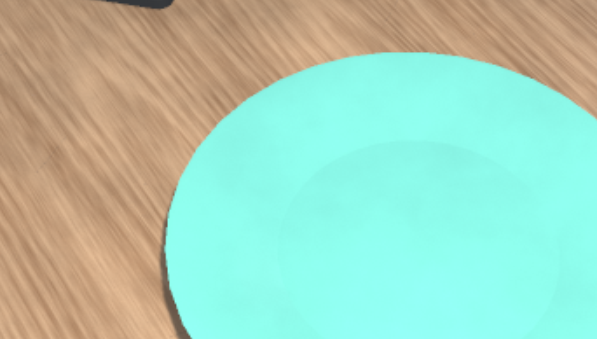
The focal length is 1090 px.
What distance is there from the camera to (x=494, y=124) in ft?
2.033

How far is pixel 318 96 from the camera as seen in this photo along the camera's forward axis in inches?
24.68

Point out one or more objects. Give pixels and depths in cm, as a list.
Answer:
- plate (407, 243): 57.4 cm

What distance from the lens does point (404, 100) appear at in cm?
63.1

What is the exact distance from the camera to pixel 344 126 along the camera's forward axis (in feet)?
2.041

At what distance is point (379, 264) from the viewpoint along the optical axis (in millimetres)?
566

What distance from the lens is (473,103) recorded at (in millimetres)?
627

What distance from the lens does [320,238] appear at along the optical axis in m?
0.578
